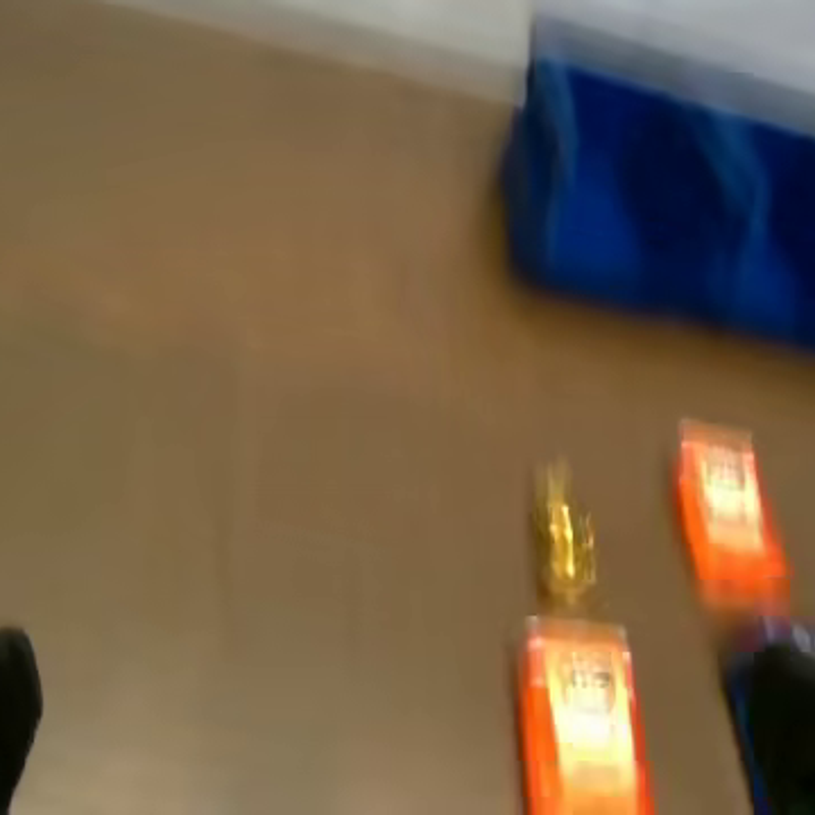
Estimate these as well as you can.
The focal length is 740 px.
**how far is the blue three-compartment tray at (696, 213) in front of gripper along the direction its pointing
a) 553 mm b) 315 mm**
b)

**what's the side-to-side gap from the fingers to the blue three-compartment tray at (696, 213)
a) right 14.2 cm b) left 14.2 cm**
a)

